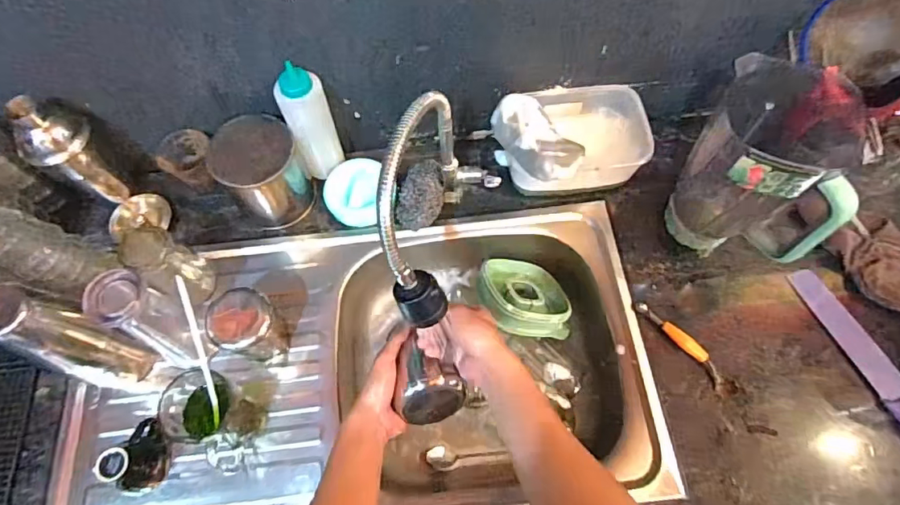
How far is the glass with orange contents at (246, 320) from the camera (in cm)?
62.5
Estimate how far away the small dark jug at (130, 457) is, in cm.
58.7
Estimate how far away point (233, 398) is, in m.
0.56
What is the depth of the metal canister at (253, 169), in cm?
72.0
